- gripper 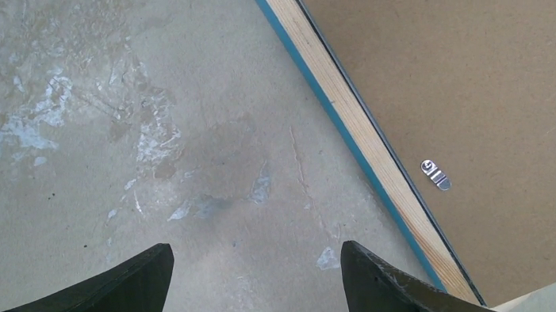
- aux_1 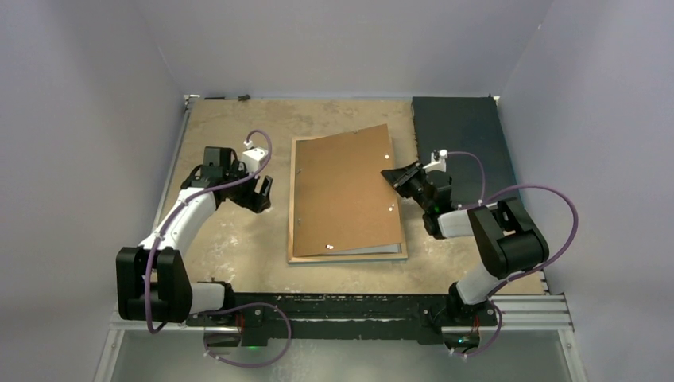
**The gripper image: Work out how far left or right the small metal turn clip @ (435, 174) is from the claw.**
Lining my fingers up with the small metal turn clip @ (435, 174) takes a sideways move of 10.9 centimetres to the right.

